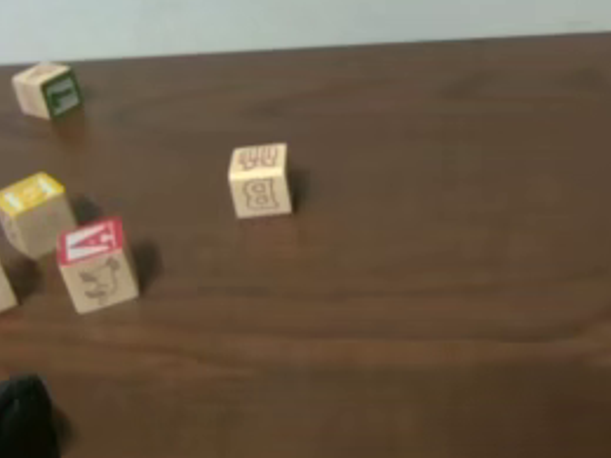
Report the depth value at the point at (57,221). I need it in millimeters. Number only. 430
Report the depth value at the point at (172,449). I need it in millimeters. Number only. 312
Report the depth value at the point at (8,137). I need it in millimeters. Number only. 556
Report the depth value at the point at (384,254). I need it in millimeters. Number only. 387
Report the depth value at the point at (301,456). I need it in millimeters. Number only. 299
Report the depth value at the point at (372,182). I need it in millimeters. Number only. 443
